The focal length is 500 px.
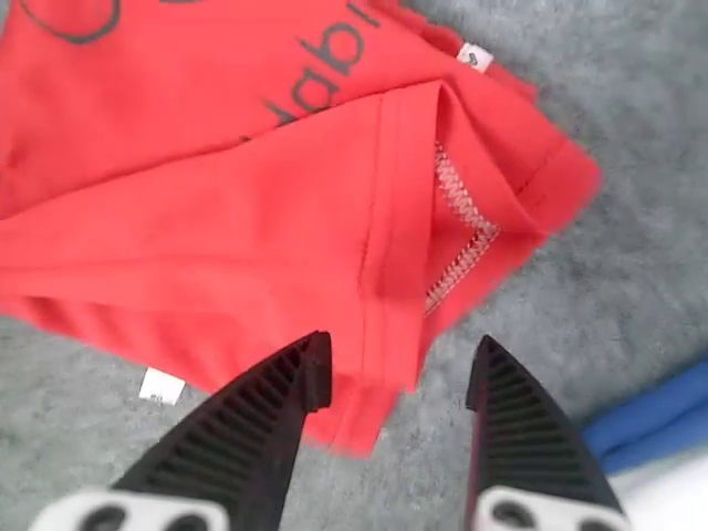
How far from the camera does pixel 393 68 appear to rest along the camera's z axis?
6.83 inches

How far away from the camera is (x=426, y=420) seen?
0.22 m

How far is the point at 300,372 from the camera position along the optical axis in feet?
0.39

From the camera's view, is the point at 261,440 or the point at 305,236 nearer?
the point at 261,440

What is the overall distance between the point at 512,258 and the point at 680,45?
0.299ft

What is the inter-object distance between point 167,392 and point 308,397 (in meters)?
0.12

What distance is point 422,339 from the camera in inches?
7.81

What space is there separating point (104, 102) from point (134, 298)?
0.238 ft

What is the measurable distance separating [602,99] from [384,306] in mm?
107

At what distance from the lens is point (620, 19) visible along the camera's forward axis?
169mm

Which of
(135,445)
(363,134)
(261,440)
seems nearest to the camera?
(261,440)

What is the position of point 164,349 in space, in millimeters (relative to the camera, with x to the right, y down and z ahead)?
(-76, 35, 204)

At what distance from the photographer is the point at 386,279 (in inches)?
7.29

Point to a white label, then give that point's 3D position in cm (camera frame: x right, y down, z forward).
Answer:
[164,387], at (-7.8, 5.3, 21.2)

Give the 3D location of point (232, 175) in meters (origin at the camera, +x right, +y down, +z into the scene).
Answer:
(-0.042, -0.031, 0.181)

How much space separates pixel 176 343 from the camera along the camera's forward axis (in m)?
0.20

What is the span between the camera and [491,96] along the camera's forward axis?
0.17 meters

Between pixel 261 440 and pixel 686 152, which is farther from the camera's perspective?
pixel 686 152
